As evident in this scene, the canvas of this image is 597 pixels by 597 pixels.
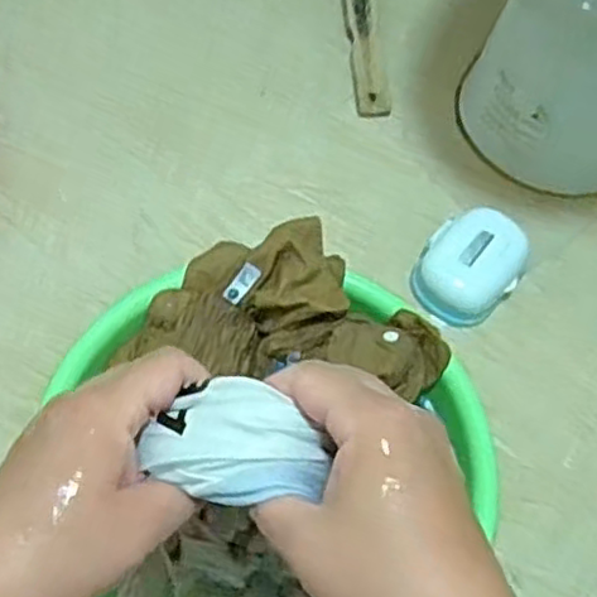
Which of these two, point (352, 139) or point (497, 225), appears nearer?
point (497, 225)

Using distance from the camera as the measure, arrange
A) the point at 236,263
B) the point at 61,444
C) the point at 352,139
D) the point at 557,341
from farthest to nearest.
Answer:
the point at 352,139
the point at 557,341
the point at 236,263
the point at 61,444

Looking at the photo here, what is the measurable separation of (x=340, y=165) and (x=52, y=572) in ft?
2.258

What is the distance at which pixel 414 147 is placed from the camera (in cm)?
93.8

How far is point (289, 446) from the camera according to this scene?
324mm

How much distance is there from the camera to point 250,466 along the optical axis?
32.3 centimetres

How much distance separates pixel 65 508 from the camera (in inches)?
11.95

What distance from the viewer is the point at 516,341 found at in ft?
2.761

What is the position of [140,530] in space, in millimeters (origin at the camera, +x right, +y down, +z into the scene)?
(-62, 91, 315)

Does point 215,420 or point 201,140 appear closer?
point 215,420

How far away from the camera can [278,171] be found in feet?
3.013

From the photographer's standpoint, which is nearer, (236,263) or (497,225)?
(236,263)

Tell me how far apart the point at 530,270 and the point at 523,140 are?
0.142 m

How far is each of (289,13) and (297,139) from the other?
0.211 metres

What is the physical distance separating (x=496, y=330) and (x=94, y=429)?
608 millimetres

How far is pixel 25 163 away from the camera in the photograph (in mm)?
894

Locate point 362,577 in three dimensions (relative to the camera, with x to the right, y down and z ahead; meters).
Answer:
(0.023, 0.099, 0.289)

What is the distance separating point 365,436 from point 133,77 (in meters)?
0.800

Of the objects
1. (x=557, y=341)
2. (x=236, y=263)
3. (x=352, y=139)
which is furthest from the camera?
(x=352, y=139)

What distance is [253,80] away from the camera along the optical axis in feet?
3.238

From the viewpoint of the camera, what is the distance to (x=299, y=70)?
0.989 meters

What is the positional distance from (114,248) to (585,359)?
19.88 inches

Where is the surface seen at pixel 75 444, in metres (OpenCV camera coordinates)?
(-0.087, 0.057, 0.313)
